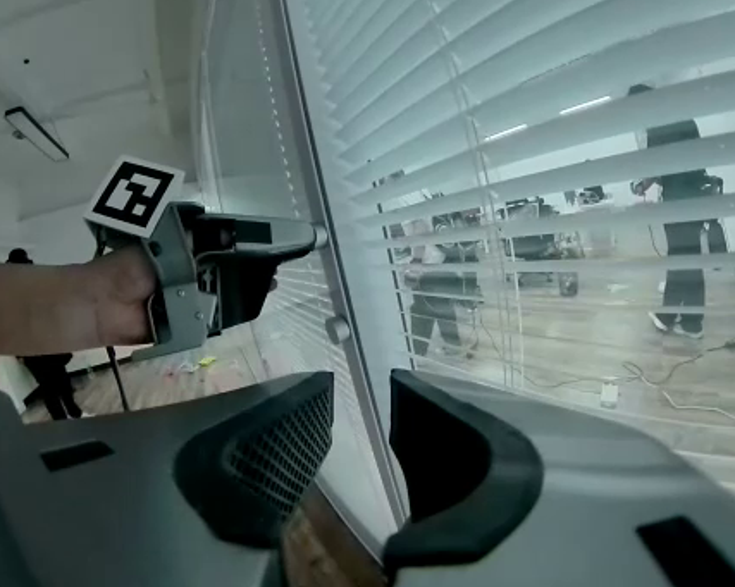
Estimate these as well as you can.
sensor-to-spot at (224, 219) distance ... 187 mm
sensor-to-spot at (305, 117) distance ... 238 mm
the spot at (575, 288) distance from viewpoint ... 124 mm
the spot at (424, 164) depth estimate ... 175 mm
